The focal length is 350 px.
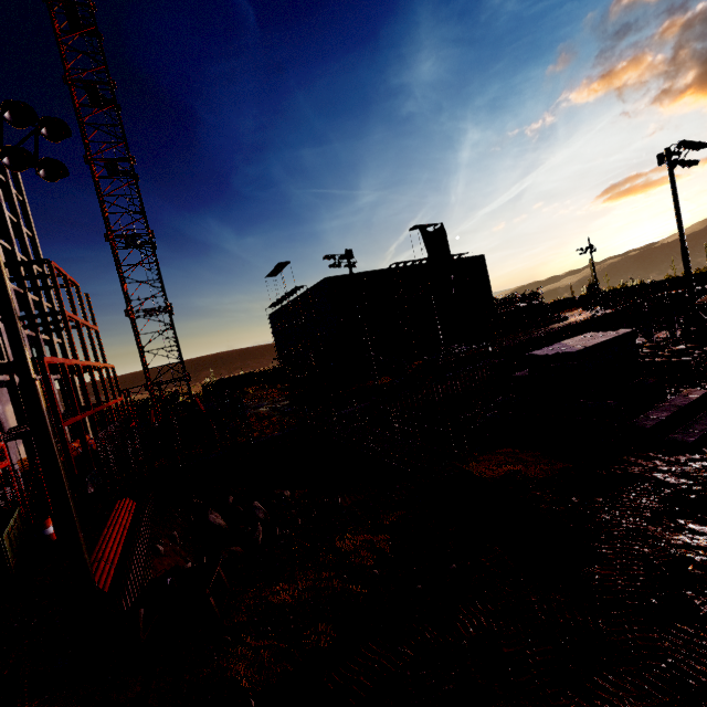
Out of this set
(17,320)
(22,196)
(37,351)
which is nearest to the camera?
(17,320)

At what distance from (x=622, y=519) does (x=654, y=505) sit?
101 centimetres

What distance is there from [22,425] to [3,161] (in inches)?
951

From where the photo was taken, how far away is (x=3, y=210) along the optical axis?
32031 millimetres

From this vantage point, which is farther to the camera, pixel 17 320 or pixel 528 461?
pixel 528 461

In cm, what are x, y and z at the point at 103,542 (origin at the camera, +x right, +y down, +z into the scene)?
(-764, 579, 1080)

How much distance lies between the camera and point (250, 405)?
38.5 meters

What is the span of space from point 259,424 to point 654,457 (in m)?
21.9

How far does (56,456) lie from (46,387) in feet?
57.3

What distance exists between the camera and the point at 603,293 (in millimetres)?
53281

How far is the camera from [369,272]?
4056cm

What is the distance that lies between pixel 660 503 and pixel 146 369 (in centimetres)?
2801

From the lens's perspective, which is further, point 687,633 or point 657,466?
point 657,466

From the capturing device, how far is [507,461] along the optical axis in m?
11.3

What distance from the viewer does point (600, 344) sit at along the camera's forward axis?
40.6 ft

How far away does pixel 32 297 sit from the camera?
34375mm

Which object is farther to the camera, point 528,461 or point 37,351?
point 37,351

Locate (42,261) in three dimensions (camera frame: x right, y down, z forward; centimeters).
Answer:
(-2374, -704, 2698)

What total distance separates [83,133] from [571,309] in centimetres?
7383

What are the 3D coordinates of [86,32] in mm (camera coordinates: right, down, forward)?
(-18714, -22511, 24797)

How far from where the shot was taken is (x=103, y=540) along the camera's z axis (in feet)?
35.9

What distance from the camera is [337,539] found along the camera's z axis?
945 cm

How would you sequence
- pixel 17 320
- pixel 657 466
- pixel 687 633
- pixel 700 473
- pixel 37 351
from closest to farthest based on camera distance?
pixel 687 633 → pixel 17 320 → pixel 700 473 → pixel 657 466 → pixel 37 351
